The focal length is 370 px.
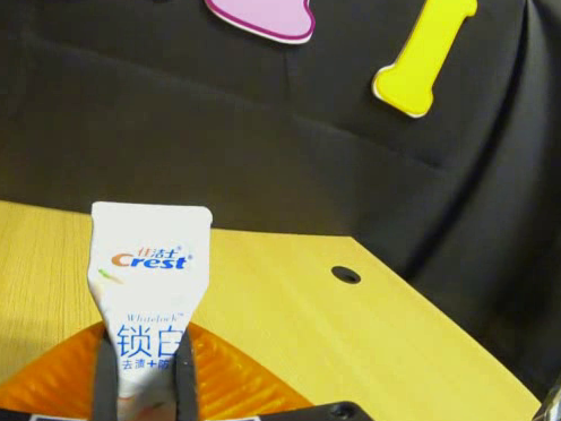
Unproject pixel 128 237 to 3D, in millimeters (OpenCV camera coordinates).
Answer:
(-56, 12, 126)

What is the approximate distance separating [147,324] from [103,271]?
0.03 metres

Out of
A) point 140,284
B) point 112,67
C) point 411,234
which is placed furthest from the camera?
point 411,234

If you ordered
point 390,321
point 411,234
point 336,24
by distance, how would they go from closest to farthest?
point 336,24
point 390,321
point 411,234

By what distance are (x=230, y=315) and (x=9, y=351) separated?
231 millimetres

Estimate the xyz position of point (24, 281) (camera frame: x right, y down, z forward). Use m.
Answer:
(-0.233, 0.086, 0.275)

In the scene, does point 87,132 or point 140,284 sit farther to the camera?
point 87,132

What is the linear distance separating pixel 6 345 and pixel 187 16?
39.0 cm

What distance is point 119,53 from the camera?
0.999ft

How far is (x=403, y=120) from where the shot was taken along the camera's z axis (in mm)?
561

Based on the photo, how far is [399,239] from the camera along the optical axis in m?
0.79

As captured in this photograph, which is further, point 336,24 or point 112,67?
point 336,24

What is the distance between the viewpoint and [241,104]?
1.361 ft

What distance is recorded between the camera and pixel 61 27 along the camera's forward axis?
256mm

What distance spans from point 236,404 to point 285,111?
0.41 metres

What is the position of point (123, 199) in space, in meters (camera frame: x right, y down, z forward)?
(-0.201, -0.014, 0.435)

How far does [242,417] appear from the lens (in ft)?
0.28

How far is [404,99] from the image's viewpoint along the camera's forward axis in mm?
533

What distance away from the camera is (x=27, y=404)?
69mm

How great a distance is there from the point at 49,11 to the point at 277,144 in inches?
13.20

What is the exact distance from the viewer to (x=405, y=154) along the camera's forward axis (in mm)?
614

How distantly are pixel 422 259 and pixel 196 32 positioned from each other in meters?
0.76

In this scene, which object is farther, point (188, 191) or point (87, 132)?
point (188, 191)
